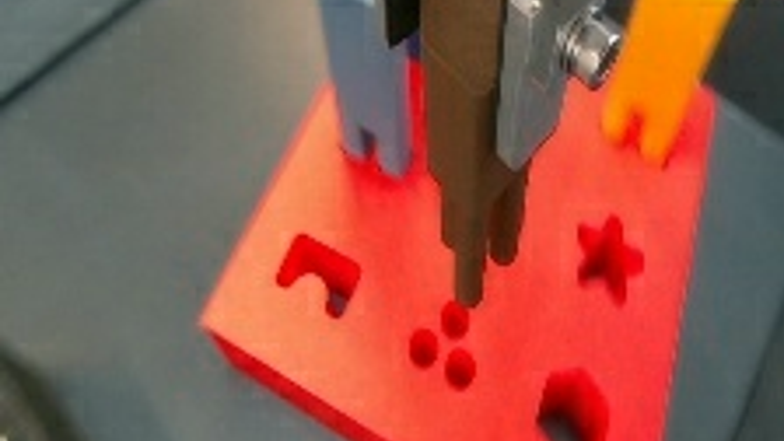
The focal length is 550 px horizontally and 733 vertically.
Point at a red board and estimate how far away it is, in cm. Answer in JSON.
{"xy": [575, 337], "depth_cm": 28.2}
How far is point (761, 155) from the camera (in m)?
0.390
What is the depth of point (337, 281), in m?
0.322
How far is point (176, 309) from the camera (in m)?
0.340
